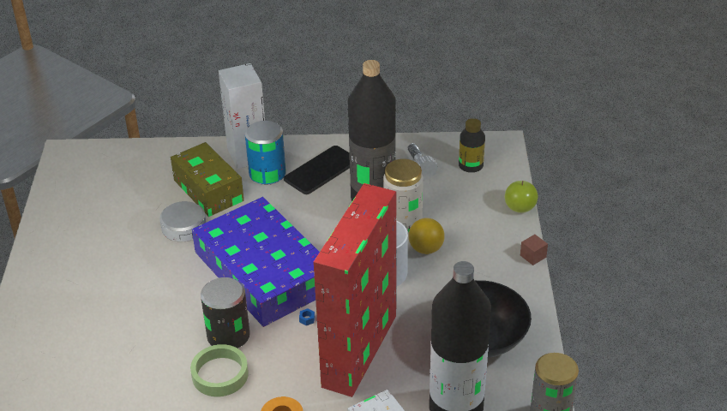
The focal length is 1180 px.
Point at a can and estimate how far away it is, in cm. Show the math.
Location: (265, 152)
Edge pixels: (263, 120), (267, 184)
Size in the image = sqrt((267 - 263)^2 + (184 - 120)^2) = 64 px
True size: about 12.7 cm
Distance = focal length * true size / size in the image = 1180 * 12.7 / 64 = 234.2 cm
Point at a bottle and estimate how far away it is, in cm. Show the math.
Location: (459, 343)
Edge pixels: (432, 335), (488, 337)
Size in the image = sqrt((488 - 432)^2 + (337 - 335)^2) = 56 px
True size: about 8.4 cm
Distance = focal length * true size / size in the image = 1180 * 8.4 / 56 = 177.0 cm
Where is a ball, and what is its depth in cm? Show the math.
Location: (426, 235)
Edge pixels: (413, 223), (439, 249)
Size in the image = sqrt((439 - 413)^2 + (249 - 223)^2) = 37 px
True size: about 6.6 cm
Distance = focal length * true size / size in the image = 1180 * 6.6 / 37 = 210.5 cm
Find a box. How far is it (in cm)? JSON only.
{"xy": [260, 259], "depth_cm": 210.1}
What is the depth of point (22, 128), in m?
2.829
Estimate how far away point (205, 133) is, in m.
3.563
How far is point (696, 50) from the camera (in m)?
3.858
